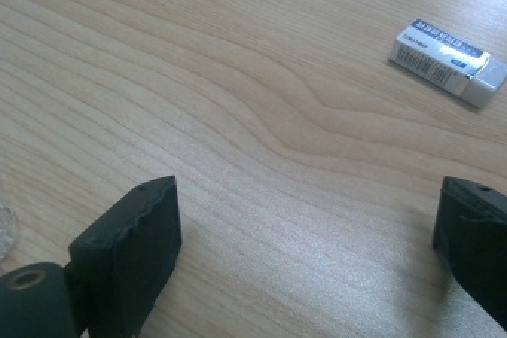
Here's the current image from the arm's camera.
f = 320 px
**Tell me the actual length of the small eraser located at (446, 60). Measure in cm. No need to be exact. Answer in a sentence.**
I'd guess 4cm.

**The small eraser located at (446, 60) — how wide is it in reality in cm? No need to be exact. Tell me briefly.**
Looks like 2cm.

